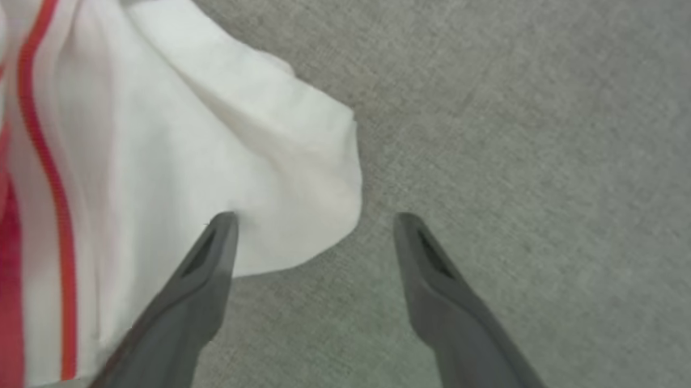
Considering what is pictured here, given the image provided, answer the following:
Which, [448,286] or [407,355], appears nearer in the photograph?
[448,286]

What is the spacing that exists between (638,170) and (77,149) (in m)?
0.177

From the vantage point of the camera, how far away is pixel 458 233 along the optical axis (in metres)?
0.132

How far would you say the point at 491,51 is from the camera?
130mm

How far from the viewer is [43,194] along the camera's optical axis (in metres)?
0.091

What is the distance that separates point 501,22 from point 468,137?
3.8 centimetres

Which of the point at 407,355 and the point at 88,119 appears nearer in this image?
the point at 88,119

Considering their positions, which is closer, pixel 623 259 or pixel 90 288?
pixel 90 288

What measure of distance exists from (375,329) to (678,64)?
0.455 ft

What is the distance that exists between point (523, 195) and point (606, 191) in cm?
3.0

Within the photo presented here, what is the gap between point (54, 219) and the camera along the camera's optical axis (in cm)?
9.2

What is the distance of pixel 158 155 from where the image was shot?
10.1 centimetres

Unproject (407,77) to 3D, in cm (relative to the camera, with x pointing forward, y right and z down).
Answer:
(12.6, 1.9, -3.6)

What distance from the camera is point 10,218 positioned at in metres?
0.086

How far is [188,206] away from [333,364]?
0.071 metres

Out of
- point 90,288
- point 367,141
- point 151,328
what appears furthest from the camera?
point 367,141

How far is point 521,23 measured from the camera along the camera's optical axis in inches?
5.16

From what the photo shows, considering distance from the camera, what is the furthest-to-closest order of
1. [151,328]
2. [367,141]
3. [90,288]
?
[367,141]
[90,288]
[151,328]

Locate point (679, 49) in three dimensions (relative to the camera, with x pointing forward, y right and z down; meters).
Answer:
(0.142, 0.115, -0.050)

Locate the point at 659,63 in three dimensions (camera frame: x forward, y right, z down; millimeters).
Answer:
(141, 107, -45)

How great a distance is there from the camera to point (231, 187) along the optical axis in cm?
10.6

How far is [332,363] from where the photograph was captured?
13.0 cm

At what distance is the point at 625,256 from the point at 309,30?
13.1 centimetres
